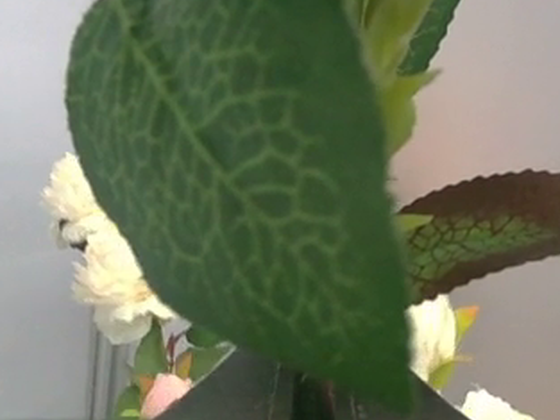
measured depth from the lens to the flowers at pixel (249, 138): 2.8 in
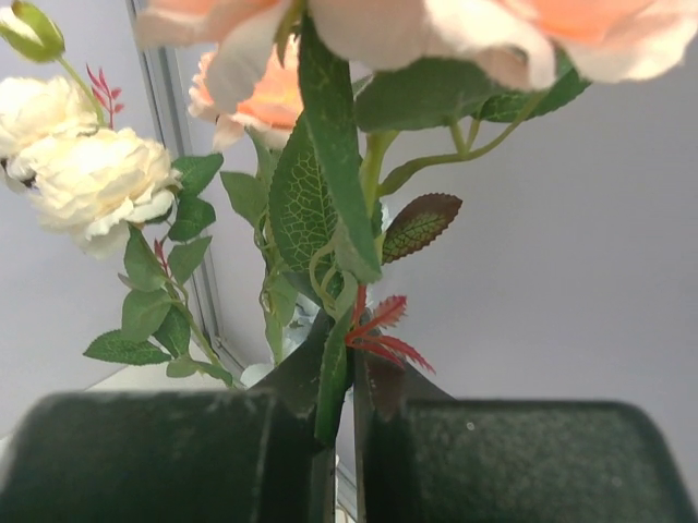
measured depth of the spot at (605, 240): 9.6 in
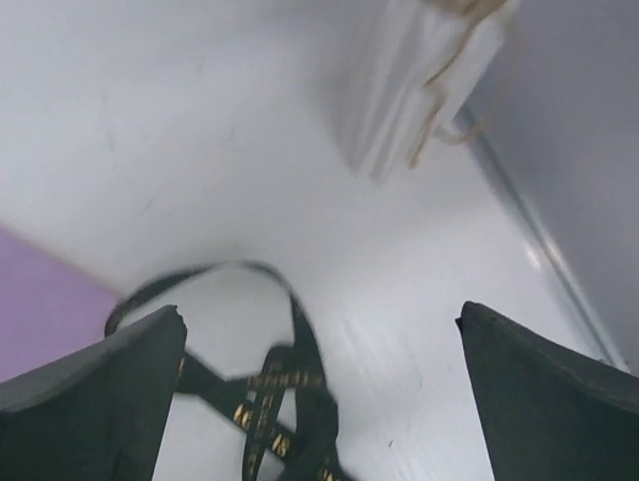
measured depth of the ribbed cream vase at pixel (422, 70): 10.5 in
